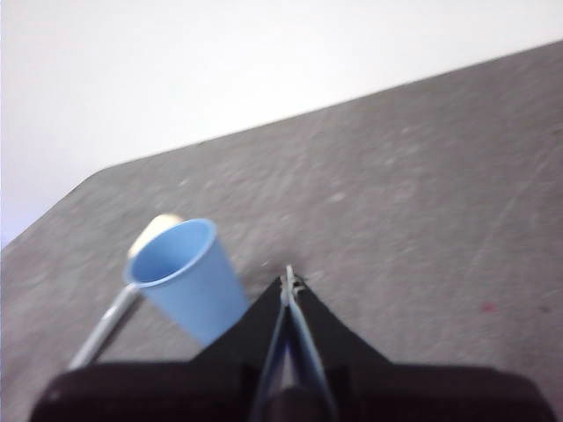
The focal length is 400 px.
Operator: Which is the far one, the cup at [186, 274] or point [314, 87]?
Robot: point [314, 87]
Operator: Estimate the true distance between point [304, 106] and the cup at [186, 274]. Give it in cm.
Robot: 54.5
Operator: At what distance from the camera does point [542, 58] appear? Give it in cm.
Robot: 58.0
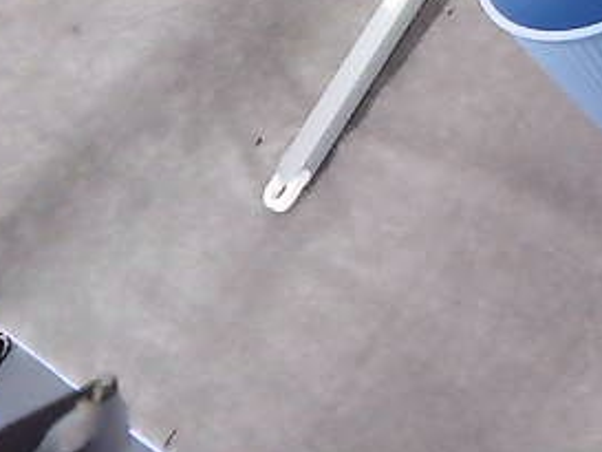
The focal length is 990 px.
Operator: Which is the far one, point [157, 133] or point [400, 263]?
Robot: point [157, 133]
Operator: Estimate the true distance between point [596, 316] and point [400, 263]. Give it in cm.
Robot: 10.0
Operator: At what distance from the camera does point [82, 18] appear? Give it in cm.
Robot: 68.1
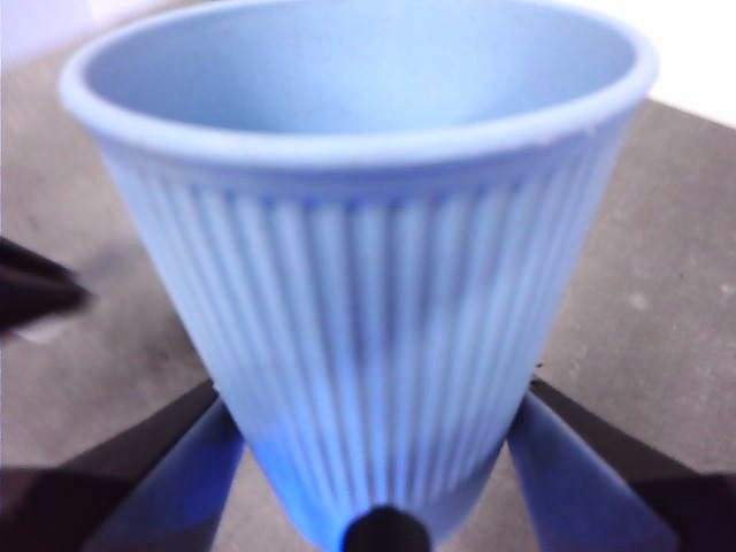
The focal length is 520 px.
Operator: Which is the far one, point [176, 326] or the cup at [368, 265]?
Robot: point [176, 326]
Operator: Estimate the true distance between the cup at [368, 265] and point [653, 128]. Give it in cm.
Robot: 68.1
Operator: At what distance from the camera does point [96, 92] appear? Give it in cm.
Robot: 6.8
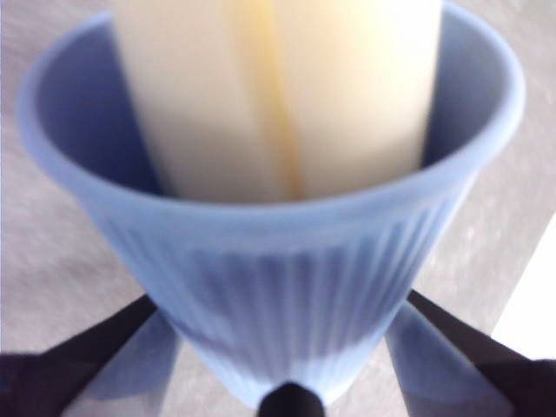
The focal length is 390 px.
Operator: Which is the far one, point [446, 98] or point [43, 125]?
Robot: point [446, 98]
Operator: Estimate the true distance between point [121, 255] and the cup at [295, 278]. Give it in cm.
Robot: 3.3
Operator: At what distance from the camera does the cup at [295, 278] appear? Give it in cm.
Robot: 6.7
